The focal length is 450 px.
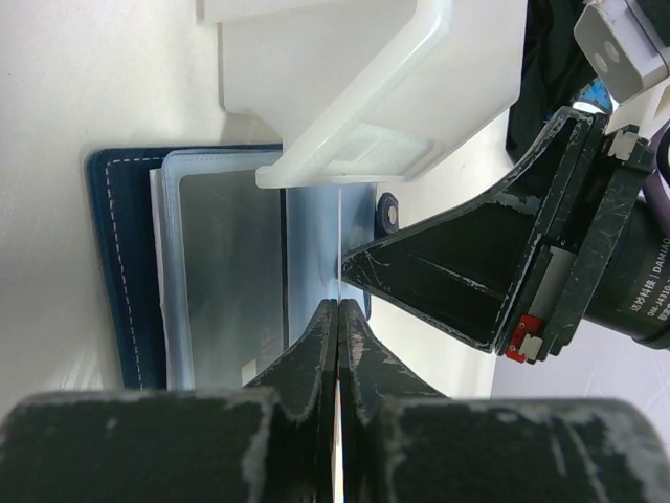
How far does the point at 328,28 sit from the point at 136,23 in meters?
0.05

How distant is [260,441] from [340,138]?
11.1 centimetres

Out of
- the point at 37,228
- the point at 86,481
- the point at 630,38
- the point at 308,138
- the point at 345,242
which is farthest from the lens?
the point at 345,242

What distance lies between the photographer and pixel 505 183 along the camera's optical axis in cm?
17.6

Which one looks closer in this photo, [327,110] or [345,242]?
[327,110]

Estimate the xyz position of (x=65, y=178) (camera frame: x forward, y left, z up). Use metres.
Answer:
(0.113, 0.067, 0.018)

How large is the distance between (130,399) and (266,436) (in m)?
0.01

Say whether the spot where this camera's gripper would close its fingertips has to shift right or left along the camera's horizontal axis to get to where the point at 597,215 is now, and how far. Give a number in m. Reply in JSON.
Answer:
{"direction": "right", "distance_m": 0.091}

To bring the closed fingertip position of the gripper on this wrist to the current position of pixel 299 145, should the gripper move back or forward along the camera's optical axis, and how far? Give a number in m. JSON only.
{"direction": "back", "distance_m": 0.019}

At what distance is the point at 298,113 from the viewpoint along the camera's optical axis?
0.446 feet

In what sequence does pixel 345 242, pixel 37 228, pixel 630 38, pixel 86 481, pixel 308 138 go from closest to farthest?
pixel 86 481, pixel 37 228, pixel 308 138, pixel 630 38, pixel 345 242

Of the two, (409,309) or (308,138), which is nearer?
(308,138)

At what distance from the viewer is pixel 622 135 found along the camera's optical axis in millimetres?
148

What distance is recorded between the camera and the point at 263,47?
0.14 meters

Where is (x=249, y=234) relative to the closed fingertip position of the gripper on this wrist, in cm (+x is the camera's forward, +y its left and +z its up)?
(0.9, 3.1, 2.5)

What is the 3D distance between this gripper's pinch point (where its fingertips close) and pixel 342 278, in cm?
7.0

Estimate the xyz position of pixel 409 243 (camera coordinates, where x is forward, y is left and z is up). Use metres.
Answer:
(0.201, -0.033, 0.004)

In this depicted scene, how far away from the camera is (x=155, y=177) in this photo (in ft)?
0.42

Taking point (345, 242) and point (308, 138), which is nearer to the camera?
point (308, 138)

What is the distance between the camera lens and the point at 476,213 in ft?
0.61

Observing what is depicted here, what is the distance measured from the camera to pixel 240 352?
0.16 meters

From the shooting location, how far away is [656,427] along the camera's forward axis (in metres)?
0.65

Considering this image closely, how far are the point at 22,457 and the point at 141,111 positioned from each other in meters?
0.12

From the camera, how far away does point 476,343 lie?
0.19 meters

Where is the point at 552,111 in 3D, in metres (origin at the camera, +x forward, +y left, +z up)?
(0.757, -0.370, 0.238)

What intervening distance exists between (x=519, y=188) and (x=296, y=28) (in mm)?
102

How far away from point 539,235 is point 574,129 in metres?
0.04
